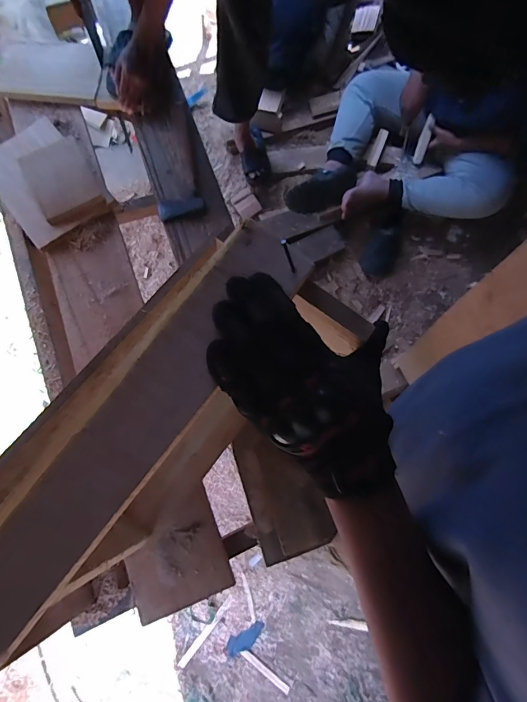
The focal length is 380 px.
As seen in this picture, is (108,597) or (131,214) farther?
(131,214)

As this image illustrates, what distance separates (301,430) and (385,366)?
117.3 centimetres

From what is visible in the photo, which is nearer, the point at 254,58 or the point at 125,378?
the point at 125,378

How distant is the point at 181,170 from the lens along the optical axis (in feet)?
3.04

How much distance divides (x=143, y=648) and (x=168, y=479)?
135.0cm

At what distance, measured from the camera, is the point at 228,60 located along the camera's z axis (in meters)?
1.34

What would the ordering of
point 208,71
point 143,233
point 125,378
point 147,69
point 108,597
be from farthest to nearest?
point 208,71 > point 143,233 > point 147,69 > point 108,597 > point 125,378

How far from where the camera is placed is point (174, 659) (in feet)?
4.87

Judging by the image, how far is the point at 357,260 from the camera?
61.58 inches

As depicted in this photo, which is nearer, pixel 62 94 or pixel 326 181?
pixel 62 94

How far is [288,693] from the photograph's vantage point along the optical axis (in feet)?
4.25

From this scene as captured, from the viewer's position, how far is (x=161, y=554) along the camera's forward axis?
66.3 cm

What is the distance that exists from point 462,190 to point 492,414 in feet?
4.73

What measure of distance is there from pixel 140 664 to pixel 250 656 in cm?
49.4

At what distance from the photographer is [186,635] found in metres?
1.50

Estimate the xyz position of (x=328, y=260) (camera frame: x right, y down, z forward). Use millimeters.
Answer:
(265, -368, 1547)

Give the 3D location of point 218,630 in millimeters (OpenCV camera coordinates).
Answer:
(-170, 1055, 1434)

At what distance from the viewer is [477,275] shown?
154.7cm

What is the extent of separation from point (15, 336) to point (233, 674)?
6.709 feet

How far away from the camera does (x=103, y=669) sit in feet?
5.01

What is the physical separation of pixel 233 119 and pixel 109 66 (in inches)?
23.79

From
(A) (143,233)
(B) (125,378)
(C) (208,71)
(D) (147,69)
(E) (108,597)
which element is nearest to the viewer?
(B) (125,378)

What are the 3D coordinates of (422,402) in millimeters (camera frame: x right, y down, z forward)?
(182, 59, 437)
